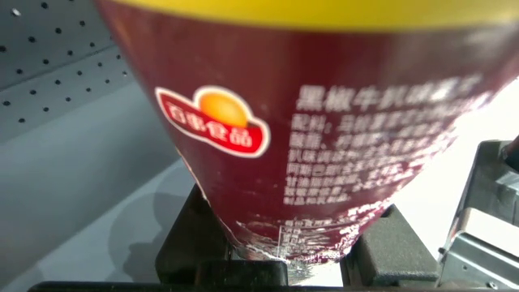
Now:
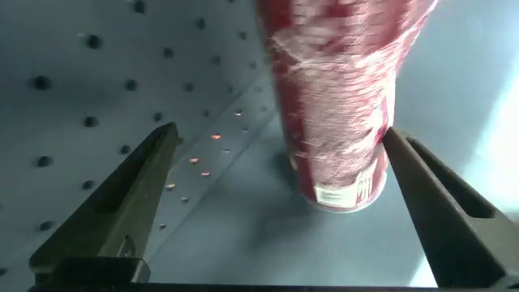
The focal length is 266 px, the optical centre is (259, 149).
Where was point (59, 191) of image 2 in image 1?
[74, 18]
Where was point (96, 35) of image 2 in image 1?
out of view
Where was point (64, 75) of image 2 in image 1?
out of view
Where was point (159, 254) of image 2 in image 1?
[103, 94]
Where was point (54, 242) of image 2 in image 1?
on the gripper
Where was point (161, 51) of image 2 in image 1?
out of view
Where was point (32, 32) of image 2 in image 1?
out of view
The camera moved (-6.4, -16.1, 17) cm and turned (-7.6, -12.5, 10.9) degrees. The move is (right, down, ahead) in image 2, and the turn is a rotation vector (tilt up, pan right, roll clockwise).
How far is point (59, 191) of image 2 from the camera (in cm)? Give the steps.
Match in image 1: (74, 18)
Lens distortion: small
Corrected for the turn = (74, 18) rotated by (7.6, 12.5, -10.9) degrees = (119, 22)
Disparity in y = 22 - 191 = -169 px
Pixels from centre = 22 - 149 = -127 px
Depth = (focal length · move down - pixels from centre · move ahead) / disparity = (266 · (-16.1) - (-127) · 17) / (-169) = (-4282.6 - (-2159)) / (-169) = -2123.6 / (-169) = 12.6 cm
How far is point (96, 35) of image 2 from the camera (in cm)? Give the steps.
Match in image 1: out of view, so can't triangulate
Depth by eye ≈ 10.5 cm
